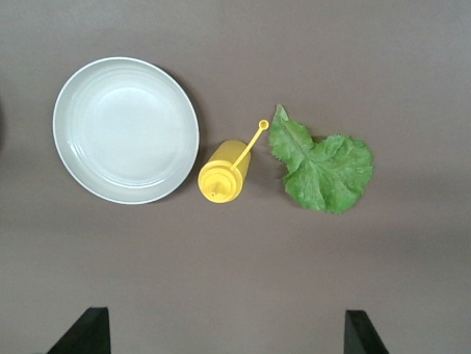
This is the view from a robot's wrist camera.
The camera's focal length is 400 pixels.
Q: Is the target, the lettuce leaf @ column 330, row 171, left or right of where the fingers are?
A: right
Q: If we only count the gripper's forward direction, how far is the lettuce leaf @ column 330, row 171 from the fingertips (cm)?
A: 38.2 cm
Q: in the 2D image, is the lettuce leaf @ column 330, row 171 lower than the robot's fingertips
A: no
